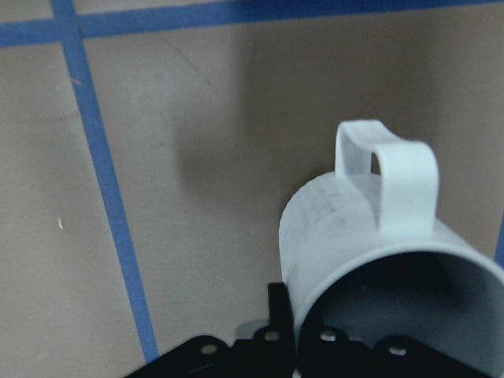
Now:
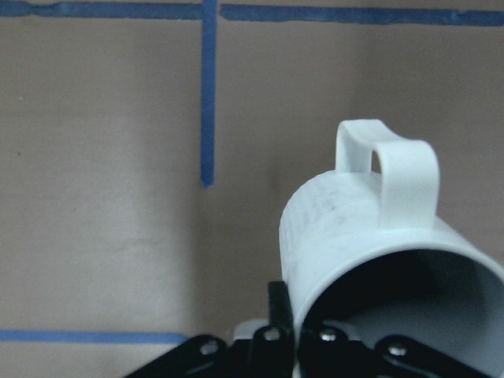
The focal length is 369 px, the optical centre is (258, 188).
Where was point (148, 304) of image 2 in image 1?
out of view
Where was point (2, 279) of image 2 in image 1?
out of view
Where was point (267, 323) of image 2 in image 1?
on the gripper
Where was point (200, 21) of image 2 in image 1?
out of view
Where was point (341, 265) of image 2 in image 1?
moved
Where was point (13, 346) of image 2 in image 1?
[223, 35]
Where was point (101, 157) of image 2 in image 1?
out of view
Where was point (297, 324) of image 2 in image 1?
moved
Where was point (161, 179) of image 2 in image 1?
out of view
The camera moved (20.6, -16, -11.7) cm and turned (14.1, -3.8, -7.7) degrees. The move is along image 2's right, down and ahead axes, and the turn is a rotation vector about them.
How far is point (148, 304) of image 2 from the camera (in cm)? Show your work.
Same point in image 1: out of view, so can't triangulate
Depth ~ 29.9 cm
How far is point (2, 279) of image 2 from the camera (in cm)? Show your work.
Same point in image 1: out of view, so can't triangulate
Depth ~ 29.2 cm
